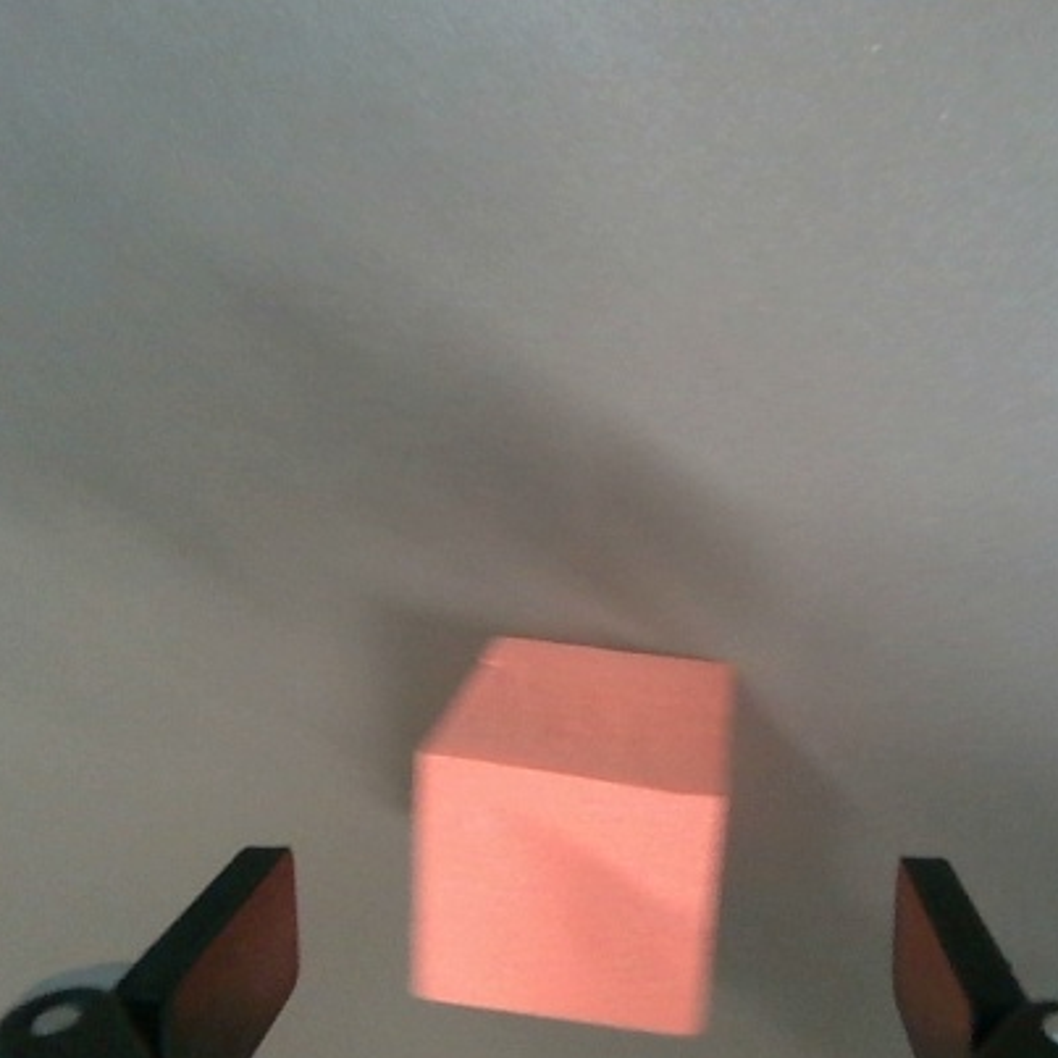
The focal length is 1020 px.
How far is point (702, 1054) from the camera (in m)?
0.28
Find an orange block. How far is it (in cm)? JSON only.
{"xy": [576, 767], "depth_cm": 18.7}
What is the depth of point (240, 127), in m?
0.22
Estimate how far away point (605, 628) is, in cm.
24.6
